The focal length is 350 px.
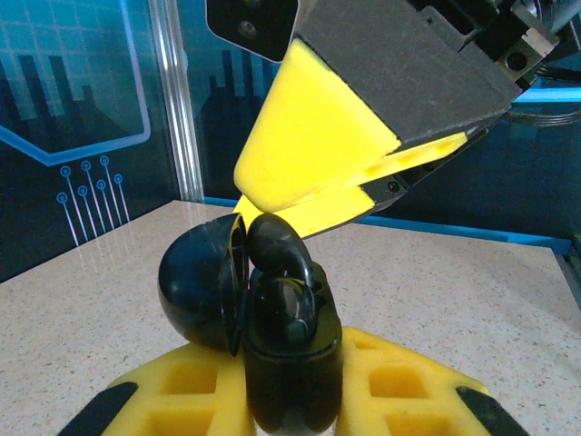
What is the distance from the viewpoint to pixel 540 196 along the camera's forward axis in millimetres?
539

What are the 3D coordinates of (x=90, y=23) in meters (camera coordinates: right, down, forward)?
(-0.329, -0.319, 0.574)

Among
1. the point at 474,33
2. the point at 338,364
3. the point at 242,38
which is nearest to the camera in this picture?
the point at 338,364

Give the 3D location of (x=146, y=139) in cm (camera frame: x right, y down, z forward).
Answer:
(-28.8, -15.6, 70.6)

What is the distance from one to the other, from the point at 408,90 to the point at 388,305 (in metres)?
0.358

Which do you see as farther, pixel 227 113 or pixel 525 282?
pixel 227 113

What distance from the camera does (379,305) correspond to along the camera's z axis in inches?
15.93

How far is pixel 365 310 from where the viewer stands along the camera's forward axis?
39.9 centimetres

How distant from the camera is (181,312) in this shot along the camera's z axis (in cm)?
6.3

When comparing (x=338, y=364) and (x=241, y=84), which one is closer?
(x=338, y=364)

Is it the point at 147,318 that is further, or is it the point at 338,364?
the point at 147,318

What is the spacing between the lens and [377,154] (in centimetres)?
7.8

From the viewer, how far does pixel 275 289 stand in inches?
2.74

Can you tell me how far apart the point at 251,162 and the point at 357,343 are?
50 mm

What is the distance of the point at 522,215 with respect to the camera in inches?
22.01

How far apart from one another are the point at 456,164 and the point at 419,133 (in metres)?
0.556

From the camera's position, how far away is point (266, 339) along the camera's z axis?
2.59 inches

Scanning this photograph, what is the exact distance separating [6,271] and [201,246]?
1.928ft

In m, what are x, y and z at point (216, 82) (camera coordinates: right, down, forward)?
(-0.148, -0.271, 0.706)

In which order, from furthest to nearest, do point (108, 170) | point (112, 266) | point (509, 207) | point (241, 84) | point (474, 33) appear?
1. point (241, 84)
2. point (108, 170)
3. point (509, 207)
4. point (112, 266)
5. point (474, 33)

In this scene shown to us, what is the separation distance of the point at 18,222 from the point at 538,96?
0.767 meters

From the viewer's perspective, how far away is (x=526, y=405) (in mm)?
277
